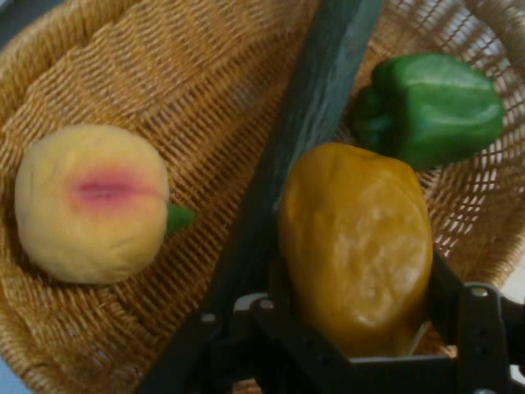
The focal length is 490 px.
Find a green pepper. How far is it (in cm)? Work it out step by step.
Position in the image: (429, 111)
Endpoints: (369, 85), (495, 139)
Apparent size = √((495 − 369)² + (139 − 85)²) = 137 px
True size ≈ 8.4 cm
Depth = focal length × true size ÷ apparent size = 490 × 8.4 ÷ 137 = 30.0 cm
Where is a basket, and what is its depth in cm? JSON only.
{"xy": [190, 75], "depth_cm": 33.6}
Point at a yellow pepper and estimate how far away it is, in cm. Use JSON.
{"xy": [356, 233], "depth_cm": 14.9}
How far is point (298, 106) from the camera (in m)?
0.272
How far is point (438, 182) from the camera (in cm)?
34.6
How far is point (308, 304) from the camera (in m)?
0.147
